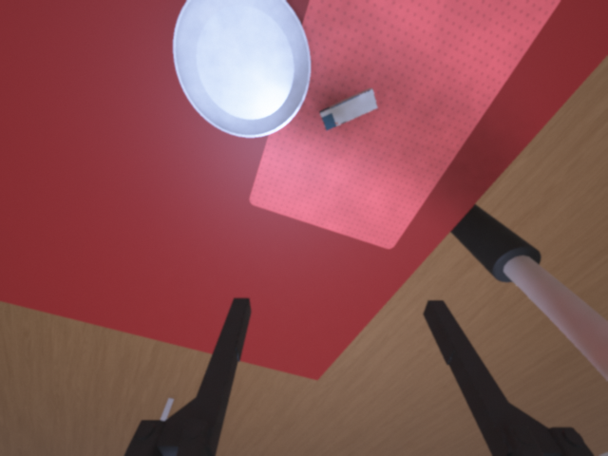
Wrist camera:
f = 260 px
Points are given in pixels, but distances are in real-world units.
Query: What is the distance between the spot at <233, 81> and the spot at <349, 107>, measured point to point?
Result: about 16.2 centimetres
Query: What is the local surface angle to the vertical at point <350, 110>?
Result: about 90°
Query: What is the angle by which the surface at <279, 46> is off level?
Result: about 0°
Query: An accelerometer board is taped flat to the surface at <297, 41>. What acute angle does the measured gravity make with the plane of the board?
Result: about 48°
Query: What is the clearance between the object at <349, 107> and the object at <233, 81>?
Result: about 2.8 centimetres
